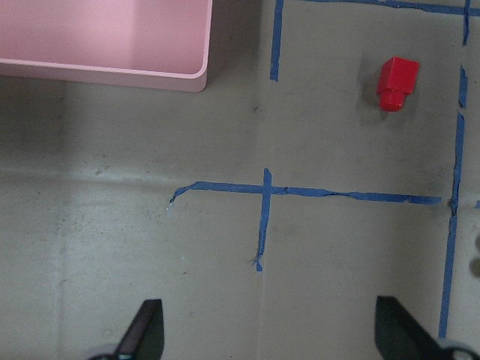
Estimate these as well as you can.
the red block forward offset from the gripper tips along the tool axis: 25.7 centimeters
the red block L-R distance from jaws: 16.8 centimeters right
